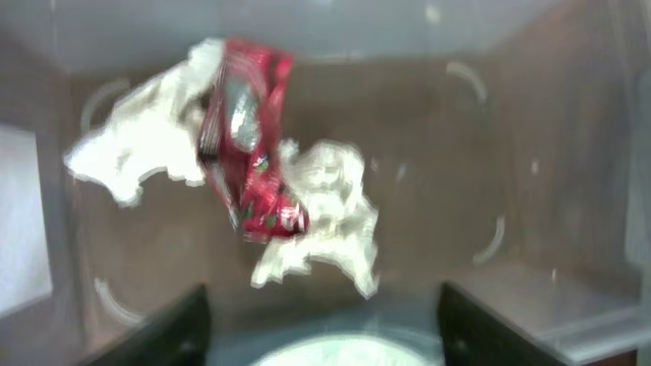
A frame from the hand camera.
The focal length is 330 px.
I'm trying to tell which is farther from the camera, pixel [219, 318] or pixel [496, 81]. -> pixel [496, 81]
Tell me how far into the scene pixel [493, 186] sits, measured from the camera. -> 0.253m
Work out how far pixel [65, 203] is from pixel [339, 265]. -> 0.171m
